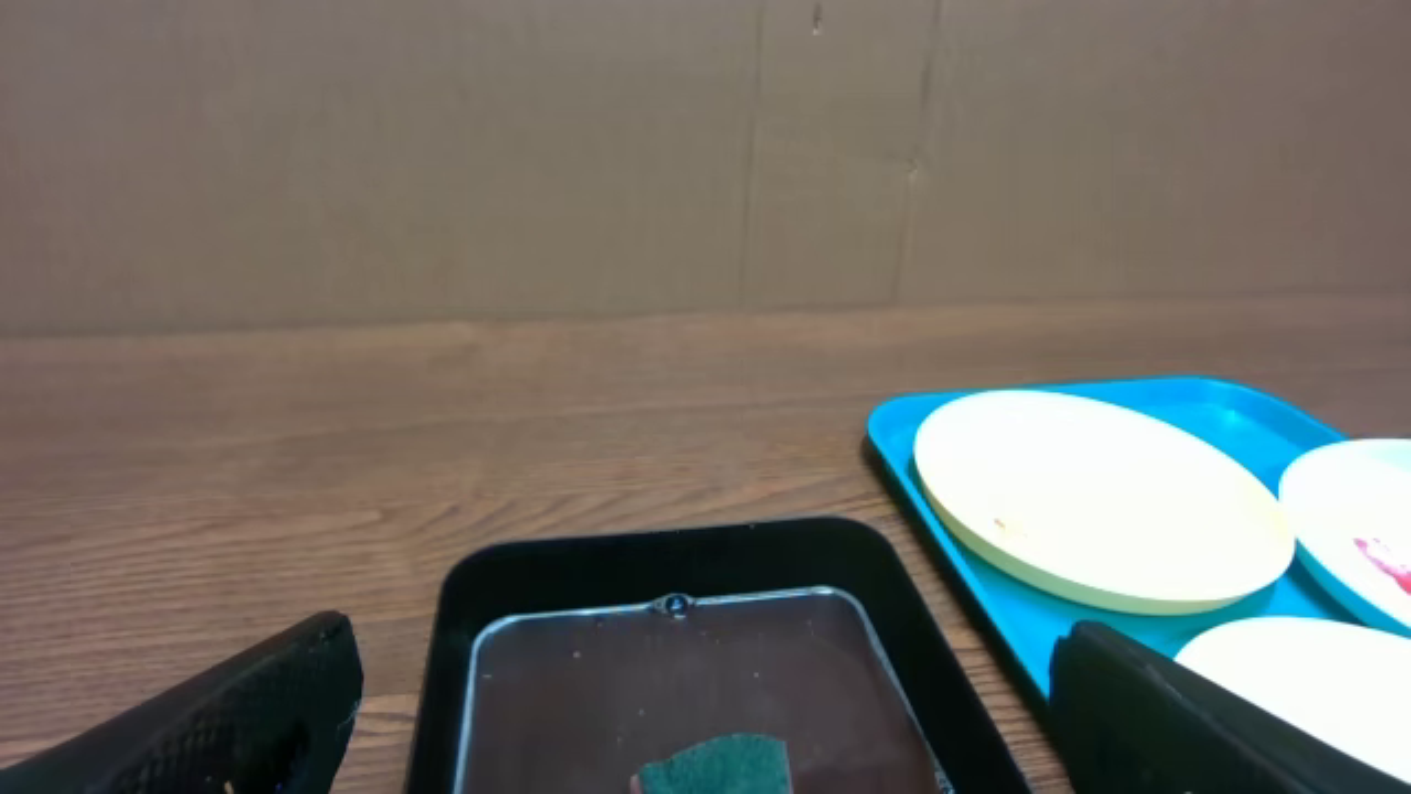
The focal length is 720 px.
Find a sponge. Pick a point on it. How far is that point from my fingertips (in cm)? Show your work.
Where the fingertips would meet: pixel (700, 652), depth ≈ 9.5 cm
Sponge: pixel (713, 762), depth ≈ 23.4 cm
Forward = object depth - fingertip depth = 23.4 - 9.5 = 13.9 cm
Right of the fingertips ≈ 0.3 cm
Down from the fingertips ≈ 8.5 cm
Straight-line distance = √(forward² + right² + down²) = √(13.9² + 0.3² + 8.5²) = 16.3 cm
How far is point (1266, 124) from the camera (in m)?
0.654
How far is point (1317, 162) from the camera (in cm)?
68.2
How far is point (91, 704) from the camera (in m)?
0.274
